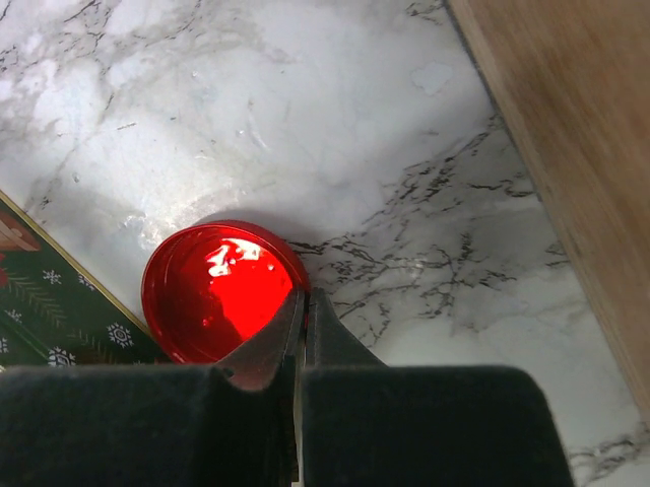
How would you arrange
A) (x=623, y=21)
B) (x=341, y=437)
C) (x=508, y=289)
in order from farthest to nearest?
(x=508, y=289) > (x=623, y=21) > (x=341, y=437)

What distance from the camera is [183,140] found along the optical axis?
0.148 m

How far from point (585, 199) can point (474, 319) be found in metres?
0.061

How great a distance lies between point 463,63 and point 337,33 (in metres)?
0.046

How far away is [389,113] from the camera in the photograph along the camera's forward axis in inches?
5.75

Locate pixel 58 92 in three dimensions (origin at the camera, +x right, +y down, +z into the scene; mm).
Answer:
(-99, -56, 144)

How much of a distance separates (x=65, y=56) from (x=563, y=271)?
207mm

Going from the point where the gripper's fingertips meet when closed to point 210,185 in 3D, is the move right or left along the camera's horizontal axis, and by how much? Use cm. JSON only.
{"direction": "left", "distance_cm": 3.9}

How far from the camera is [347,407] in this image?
3.2cm

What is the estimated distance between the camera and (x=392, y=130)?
0.484 ft

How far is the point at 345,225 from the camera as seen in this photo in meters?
0.156

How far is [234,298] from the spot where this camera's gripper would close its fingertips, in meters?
0.032

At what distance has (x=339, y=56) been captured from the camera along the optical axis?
0.142 m

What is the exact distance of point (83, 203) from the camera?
154 millimetres

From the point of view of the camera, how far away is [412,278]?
0.528 ft

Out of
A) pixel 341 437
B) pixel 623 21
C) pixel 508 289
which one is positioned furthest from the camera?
pixel 508 289

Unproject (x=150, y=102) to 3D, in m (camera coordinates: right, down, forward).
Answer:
(-0.065, -0.053, 0.145)

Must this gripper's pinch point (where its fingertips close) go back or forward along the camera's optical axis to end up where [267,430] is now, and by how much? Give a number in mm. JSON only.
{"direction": "back", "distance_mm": 98}

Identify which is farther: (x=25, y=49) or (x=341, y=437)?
(x=25, y=49)

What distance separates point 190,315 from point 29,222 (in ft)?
0.235

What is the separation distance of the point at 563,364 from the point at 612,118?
0.101 m

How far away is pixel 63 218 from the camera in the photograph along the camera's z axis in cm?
15.5

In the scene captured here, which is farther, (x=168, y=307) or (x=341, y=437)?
(x=168, y=307)

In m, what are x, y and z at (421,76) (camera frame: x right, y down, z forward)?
(0.034, -0.061, 0.143)

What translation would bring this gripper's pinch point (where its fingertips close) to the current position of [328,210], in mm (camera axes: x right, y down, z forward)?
(6, -33, 5)

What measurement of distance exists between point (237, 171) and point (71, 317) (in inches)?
3.06
